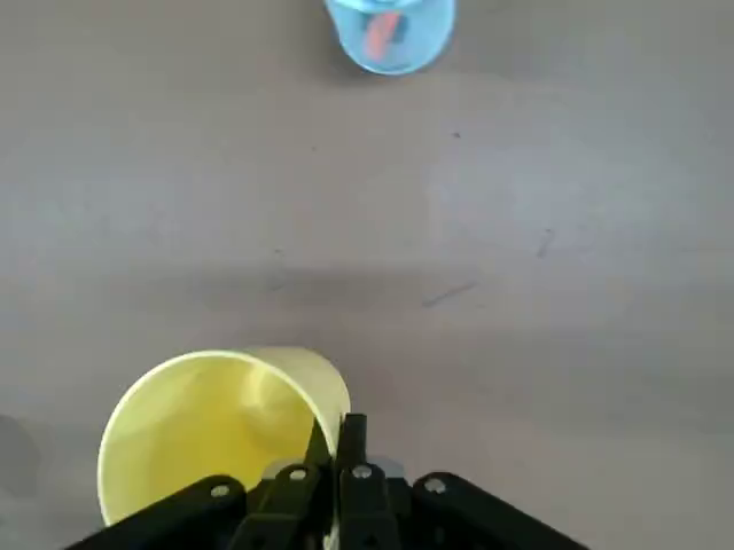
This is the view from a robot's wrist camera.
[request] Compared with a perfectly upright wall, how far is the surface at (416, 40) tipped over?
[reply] 1 degree.
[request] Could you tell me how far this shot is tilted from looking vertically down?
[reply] 11 degrees.
